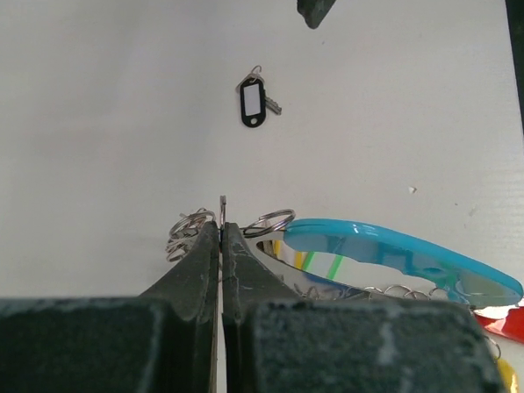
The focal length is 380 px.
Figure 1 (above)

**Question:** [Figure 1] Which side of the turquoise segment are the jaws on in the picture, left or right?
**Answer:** left

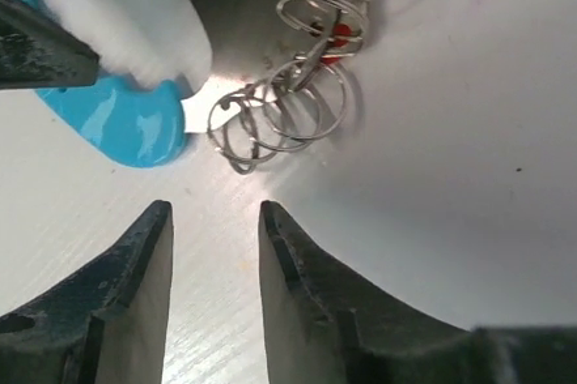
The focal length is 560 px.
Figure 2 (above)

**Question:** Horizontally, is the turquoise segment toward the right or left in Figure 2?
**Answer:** left

